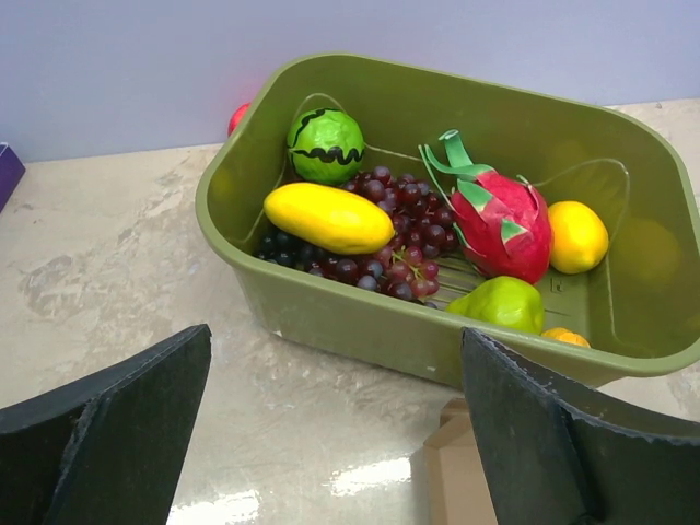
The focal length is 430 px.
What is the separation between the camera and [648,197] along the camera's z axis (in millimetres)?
392

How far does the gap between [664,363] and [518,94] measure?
0.916 feet

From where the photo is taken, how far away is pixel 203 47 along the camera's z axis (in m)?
0.48

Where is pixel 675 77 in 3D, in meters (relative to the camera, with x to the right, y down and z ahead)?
(0.516, -0.306, 0.683)

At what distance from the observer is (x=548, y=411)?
82 mm

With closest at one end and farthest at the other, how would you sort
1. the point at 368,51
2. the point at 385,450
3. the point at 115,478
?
the point at 115,478
the point at 385,450
the point at 368,51

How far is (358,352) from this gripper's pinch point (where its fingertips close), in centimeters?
24.5

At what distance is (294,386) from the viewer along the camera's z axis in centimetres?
40.5

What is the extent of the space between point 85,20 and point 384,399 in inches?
19.33

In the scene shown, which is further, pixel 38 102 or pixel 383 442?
pixel 38 102

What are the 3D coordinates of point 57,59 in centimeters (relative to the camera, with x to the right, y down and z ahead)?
(-32.8, -22.6, 46.1)

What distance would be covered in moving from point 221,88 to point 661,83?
2.258ft

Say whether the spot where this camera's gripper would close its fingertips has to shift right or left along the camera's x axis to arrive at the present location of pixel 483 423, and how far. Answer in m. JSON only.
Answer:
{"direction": "right", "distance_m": 0.044}

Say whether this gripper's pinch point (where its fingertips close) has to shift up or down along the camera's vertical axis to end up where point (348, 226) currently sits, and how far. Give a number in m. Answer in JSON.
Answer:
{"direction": "up", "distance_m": 0.058}

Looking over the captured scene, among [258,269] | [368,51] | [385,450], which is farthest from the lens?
[368,51]

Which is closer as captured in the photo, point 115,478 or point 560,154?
point 115,478

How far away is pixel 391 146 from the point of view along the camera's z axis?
0.50m

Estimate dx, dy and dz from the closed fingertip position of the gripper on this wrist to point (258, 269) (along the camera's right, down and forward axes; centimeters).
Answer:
(-5.7, -2.2, 13.5)

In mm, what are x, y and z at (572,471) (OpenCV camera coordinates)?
(37, 36, 73)

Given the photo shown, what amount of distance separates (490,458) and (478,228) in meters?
0.32

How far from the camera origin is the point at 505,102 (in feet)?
1.39

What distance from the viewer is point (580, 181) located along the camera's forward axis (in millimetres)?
458

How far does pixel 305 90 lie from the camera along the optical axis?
0.44 meters

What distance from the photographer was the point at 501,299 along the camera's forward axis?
1.214ft

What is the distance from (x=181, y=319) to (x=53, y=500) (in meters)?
0.39

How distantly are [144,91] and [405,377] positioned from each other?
451mm

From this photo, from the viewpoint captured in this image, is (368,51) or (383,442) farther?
(368,51)
